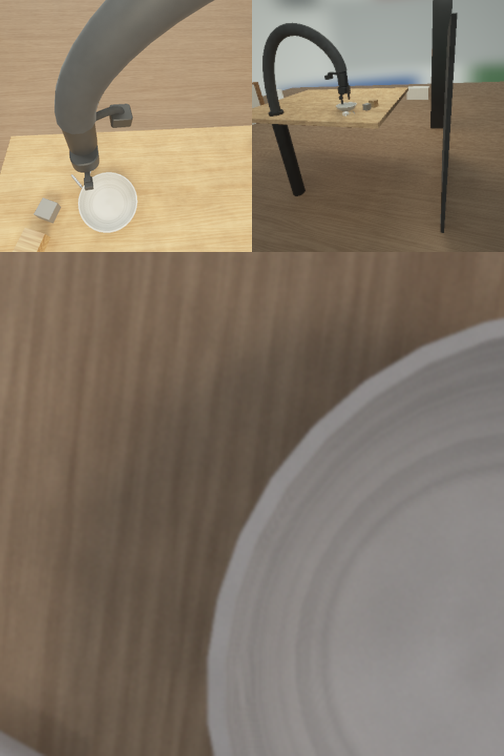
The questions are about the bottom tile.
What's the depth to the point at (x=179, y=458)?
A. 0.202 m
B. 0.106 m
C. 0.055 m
A

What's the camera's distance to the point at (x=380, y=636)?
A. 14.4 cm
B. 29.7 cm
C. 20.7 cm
C

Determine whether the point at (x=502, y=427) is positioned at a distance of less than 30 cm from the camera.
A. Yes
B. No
A

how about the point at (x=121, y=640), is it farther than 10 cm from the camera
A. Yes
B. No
A

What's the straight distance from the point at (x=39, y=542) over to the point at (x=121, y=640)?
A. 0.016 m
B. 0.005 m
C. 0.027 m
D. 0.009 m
C

